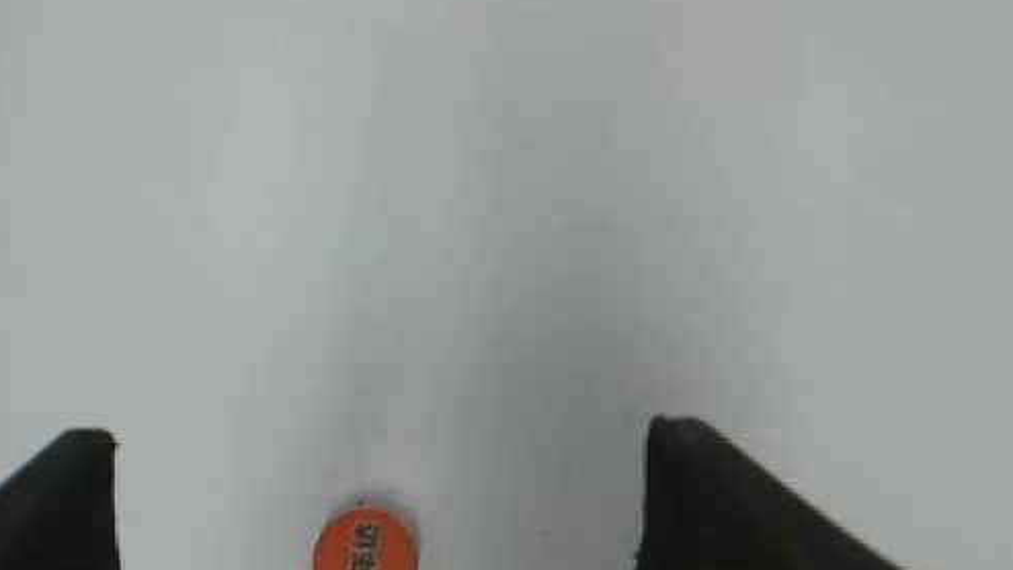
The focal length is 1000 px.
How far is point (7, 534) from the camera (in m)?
0.092
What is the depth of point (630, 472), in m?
0.285
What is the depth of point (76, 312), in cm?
30.3
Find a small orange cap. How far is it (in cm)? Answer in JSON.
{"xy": [368, 556], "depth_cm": 26.8}
